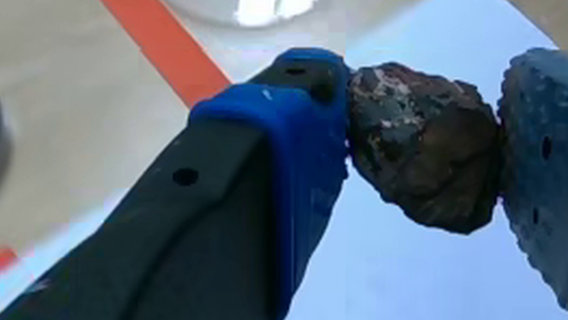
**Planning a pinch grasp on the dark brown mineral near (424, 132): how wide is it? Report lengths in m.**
~0.025 metres.

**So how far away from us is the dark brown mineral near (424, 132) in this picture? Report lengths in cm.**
~14.0 centimetres.

